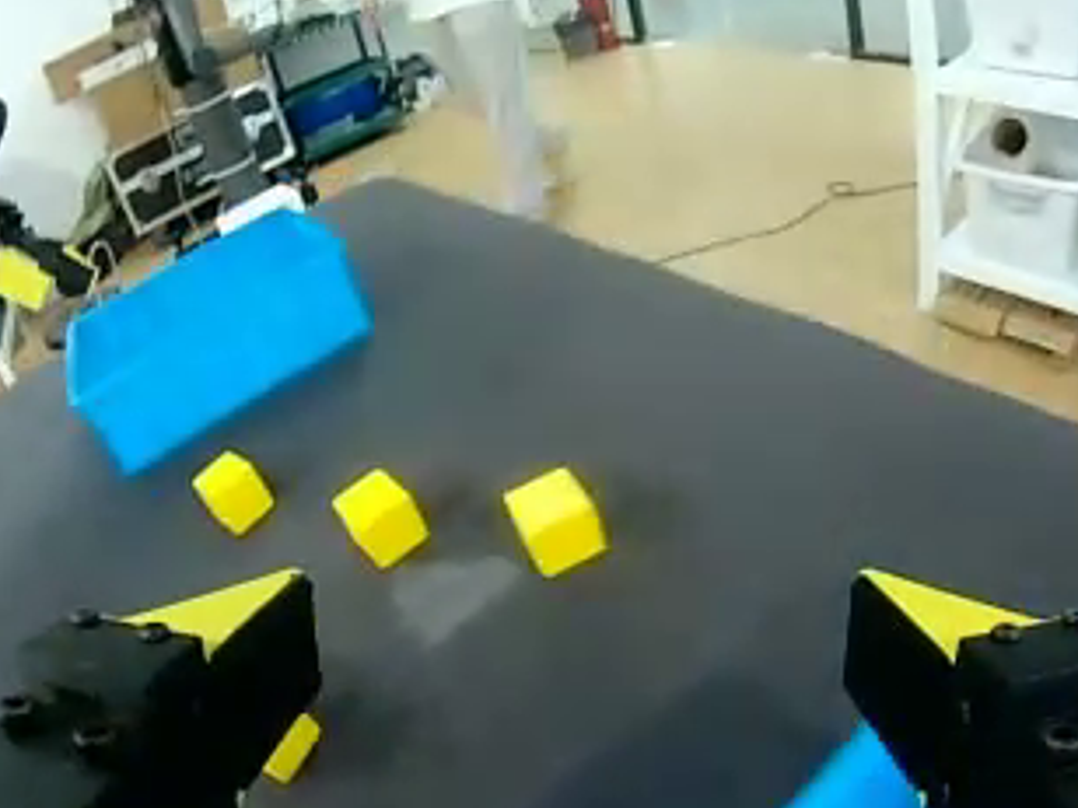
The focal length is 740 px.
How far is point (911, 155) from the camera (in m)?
2.23
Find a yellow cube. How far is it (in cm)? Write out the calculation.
Position in the image: (558, 522)
Edge pixels: (536, 479), (577, 560)
Size in pixels = √((577 - 536)² + (560 - 479)²) = 91 px
Physical size ≈ 4.0 cm
Distance = focal length × physical size / size in pixels = 740 × 4.0 / 91 = 32.5 cm
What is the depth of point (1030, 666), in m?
0.07
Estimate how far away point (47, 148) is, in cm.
286.5
